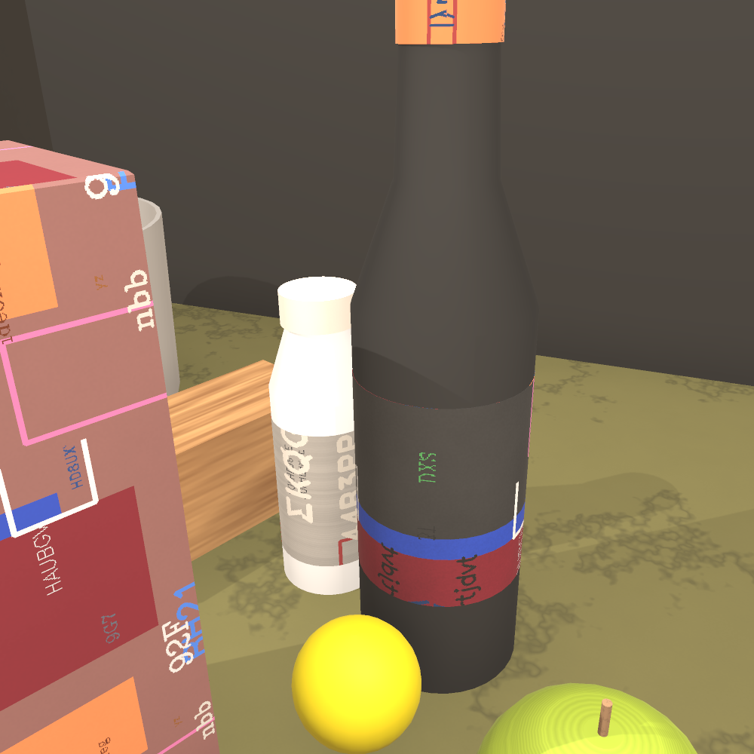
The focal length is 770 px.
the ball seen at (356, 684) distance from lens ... 9.2 in.
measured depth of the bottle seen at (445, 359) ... 8.7 in.
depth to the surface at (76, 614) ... 7.0 in.
